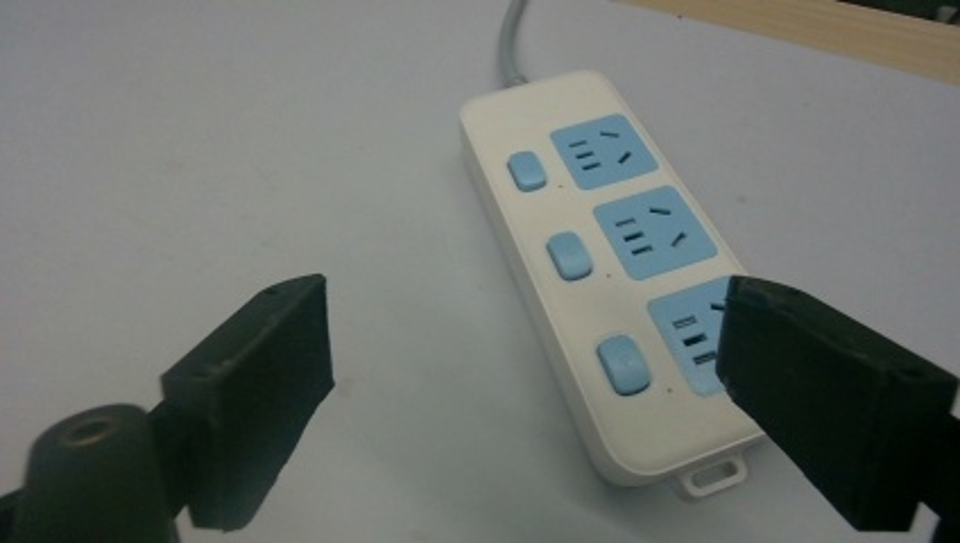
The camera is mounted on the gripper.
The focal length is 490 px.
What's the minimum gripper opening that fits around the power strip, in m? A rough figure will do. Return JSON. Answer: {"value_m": 0.07}
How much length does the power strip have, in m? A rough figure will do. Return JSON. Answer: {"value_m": 0.18}
